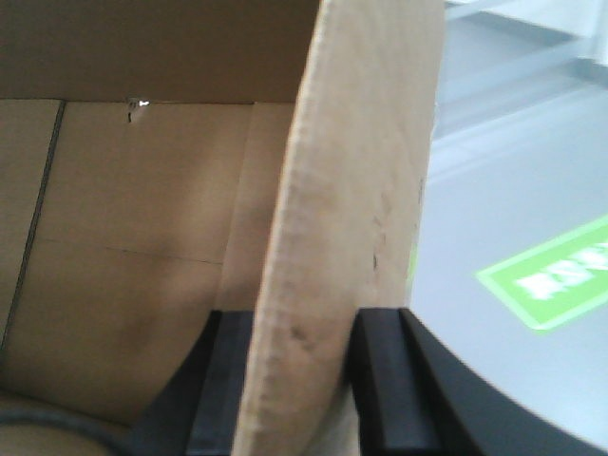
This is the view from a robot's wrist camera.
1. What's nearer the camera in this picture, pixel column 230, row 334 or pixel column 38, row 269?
pixel column 230, row 334
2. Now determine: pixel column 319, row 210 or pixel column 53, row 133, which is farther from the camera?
pixel column 53, row 133
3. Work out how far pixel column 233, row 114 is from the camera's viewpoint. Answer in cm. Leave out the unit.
37
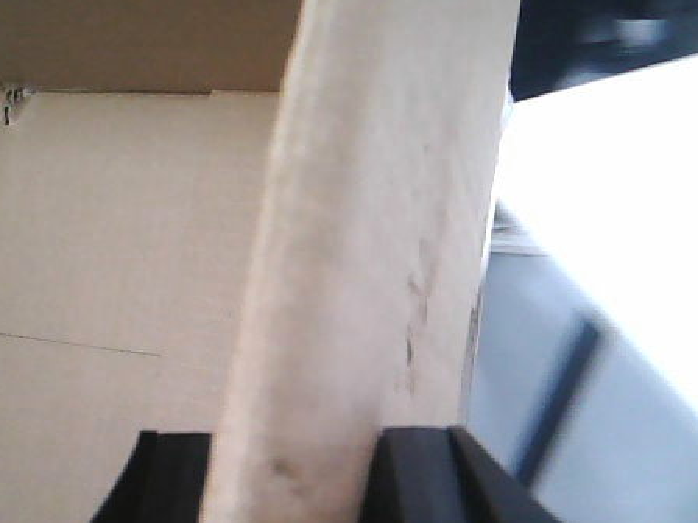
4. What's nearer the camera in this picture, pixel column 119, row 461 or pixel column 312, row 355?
pixel column 312, row 355
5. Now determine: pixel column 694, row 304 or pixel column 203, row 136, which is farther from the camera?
pixel column 694, row 304
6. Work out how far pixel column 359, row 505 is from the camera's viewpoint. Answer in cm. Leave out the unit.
10
